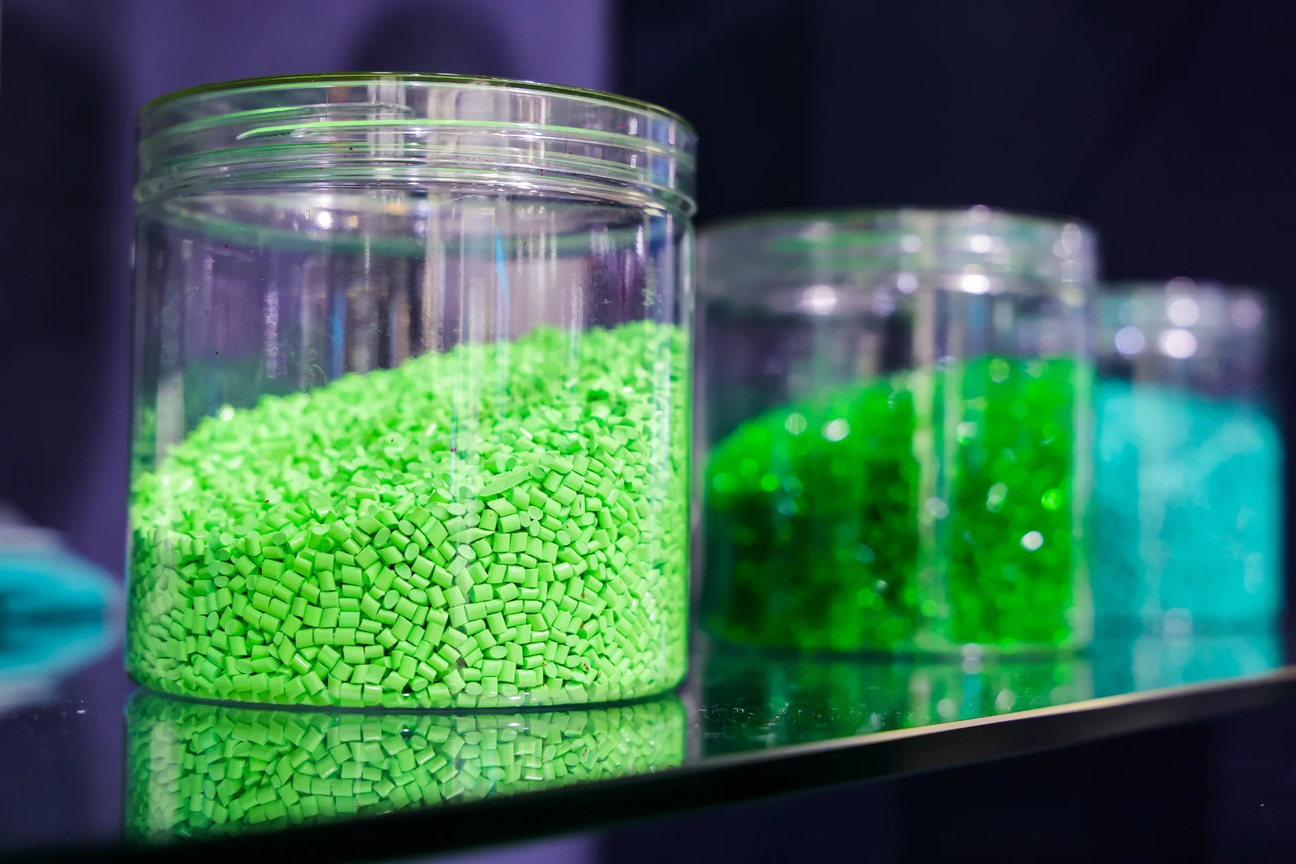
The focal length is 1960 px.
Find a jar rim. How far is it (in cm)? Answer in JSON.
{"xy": [405, 77], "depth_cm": 30.1}
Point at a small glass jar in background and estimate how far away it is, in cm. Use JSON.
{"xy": [896, 429], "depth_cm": 38.2}
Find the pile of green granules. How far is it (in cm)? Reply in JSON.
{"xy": [428, 531], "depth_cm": 29.5}
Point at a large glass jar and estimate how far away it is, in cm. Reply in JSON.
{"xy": [412, 395], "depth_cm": 30.5}
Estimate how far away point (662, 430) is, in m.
0.32
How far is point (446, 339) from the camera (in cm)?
30.4
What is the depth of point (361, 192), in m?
0.31
